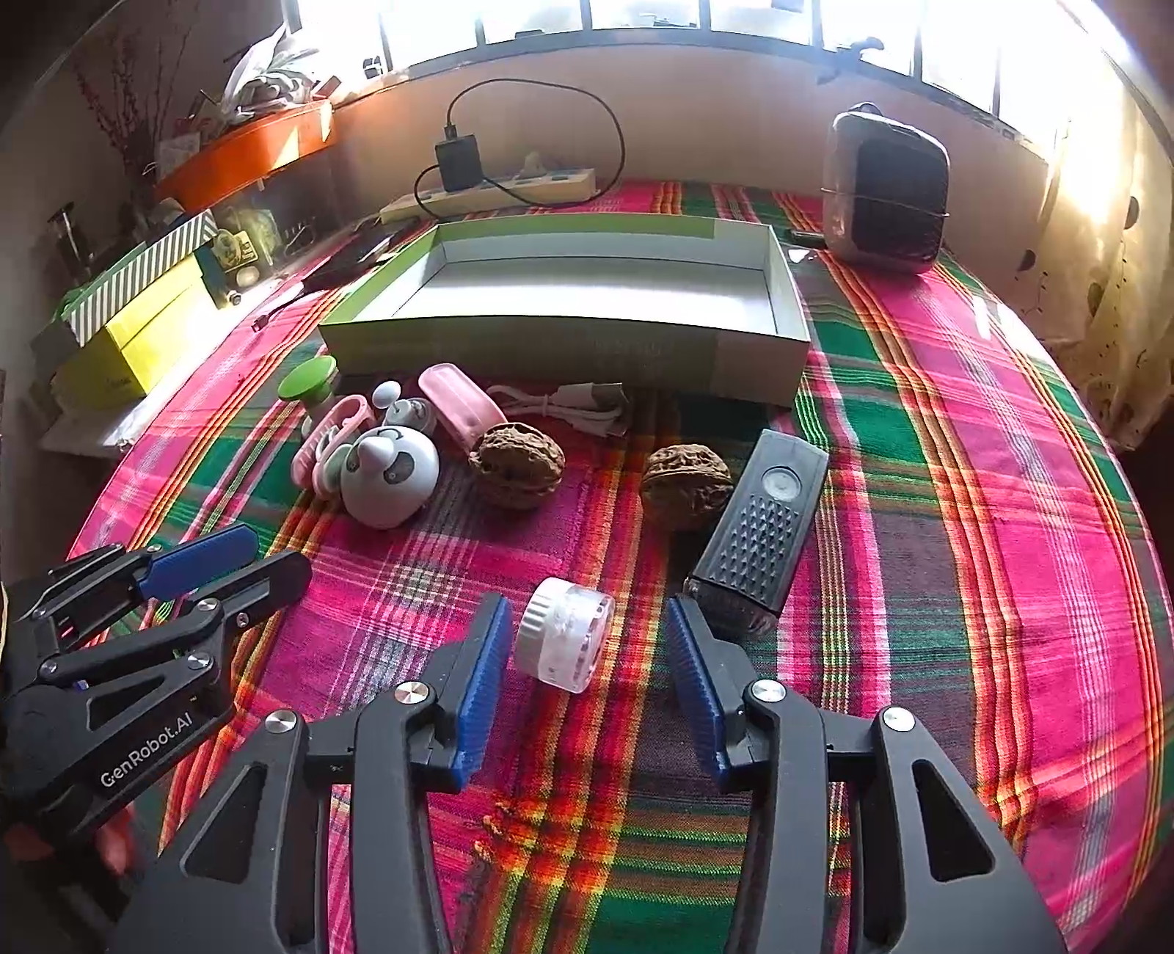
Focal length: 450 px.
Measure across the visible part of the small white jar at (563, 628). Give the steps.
Real size: about 2.6 cm
Endpoints: (543, 682), (580, 585)
Apparent size = sqrt((580 - 543)^2 + (682 - 585)^2) = 104 px
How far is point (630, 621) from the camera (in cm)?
12.9
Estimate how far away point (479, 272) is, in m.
0.289
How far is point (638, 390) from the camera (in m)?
0.191
